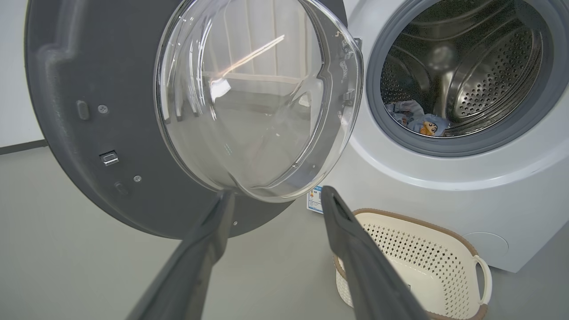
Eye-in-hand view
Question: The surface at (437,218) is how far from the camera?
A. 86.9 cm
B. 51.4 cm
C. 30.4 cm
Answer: B.

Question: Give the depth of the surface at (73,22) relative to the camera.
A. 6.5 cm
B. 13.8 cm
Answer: B.

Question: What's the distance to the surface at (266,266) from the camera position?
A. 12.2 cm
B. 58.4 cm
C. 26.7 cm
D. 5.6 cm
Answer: B.

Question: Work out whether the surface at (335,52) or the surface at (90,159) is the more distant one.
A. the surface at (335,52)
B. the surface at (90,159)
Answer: A.

